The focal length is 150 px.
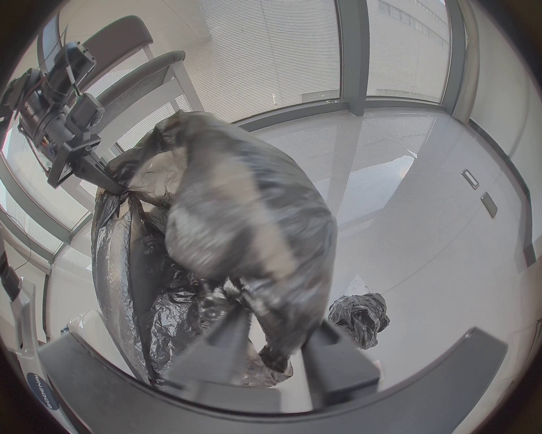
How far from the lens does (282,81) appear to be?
622 mm

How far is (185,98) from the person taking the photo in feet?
0.742

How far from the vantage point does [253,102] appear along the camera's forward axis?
2.265ft

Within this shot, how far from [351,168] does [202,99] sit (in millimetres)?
808

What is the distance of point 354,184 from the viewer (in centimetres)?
44.3

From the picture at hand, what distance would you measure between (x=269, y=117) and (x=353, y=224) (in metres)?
0.704

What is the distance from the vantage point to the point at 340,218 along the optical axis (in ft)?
1.283

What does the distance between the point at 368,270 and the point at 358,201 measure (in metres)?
0.209

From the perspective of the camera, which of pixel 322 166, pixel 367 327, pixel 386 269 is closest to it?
pixel 367 327

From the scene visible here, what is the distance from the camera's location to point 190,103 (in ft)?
0.783

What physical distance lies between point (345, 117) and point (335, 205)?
26.79 inches

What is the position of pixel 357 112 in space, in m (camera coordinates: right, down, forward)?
(0.525, -0.630, 0.685)

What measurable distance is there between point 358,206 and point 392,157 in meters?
0.339

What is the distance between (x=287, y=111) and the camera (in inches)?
27.81

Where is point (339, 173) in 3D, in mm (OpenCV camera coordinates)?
(245, -154, 481)

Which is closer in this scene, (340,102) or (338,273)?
(338,273)

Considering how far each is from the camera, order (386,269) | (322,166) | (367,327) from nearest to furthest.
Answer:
1. (367,327)
2. (386,269)
3. (322,166)

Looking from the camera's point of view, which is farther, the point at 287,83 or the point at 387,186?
the point at 287,83

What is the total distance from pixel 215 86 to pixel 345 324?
39.37 inches

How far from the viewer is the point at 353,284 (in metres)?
0.295

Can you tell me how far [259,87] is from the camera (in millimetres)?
629

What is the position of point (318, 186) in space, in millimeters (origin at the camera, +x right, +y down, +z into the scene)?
(158, -100, 471)

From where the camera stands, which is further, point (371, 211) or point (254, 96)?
point (254, 96)
